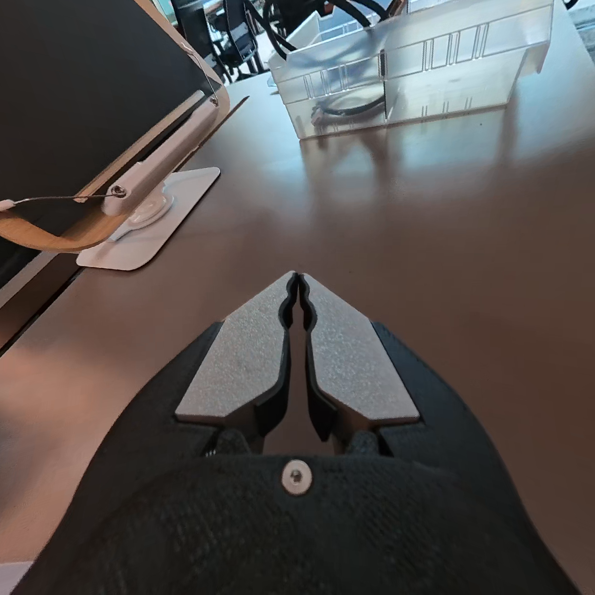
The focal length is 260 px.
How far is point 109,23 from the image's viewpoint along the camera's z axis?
10.96 inches

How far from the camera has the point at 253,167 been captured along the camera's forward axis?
0.398m

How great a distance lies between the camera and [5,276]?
1.300m

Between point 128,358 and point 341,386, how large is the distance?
0.803 feet

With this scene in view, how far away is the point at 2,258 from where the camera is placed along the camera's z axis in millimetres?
1294

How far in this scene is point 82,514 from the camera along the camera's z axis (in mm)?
48

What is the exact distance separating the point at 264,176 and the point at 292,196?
0.083 metres

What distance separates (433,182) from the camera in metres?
0.254

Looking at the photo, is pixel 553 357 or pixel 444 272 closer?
pixel 553 357

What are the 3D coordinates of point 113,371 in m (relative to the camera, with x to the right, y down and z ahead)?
(-0.169, 0.069, 0.239)

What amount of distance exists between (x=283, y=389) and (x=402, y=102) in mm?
385

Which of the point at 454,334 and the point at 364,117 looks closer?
the point at 454,334

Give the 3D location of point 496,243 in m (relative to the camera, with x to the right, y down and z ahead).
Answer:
(0.151, -0.041, 0.193)

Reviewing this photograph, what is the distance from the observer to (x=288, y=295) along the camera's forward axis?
112mm

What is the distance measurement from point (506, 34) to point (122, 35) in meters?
0.394

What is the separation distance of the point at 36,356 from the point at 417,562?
398mm

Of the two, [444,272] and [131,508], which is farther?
[444,272]

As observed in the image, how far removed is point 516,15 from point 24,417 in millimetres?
583

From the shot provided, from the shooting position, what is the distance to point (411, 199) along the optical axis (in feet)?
0.817

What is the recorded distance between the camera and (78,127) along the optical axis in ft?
0.779

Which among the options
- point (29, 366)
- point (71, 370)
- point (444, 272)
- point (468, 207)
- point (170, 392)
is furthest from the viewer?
point (29, 366)

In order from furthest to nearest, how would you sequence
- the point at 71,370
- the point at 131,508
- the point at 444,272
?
the point at 71,370 → the point at 444,272 → the point at 131,508

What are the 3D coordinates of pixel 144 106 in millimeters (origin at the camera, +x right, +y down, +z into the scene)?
(-164, -205, 280)
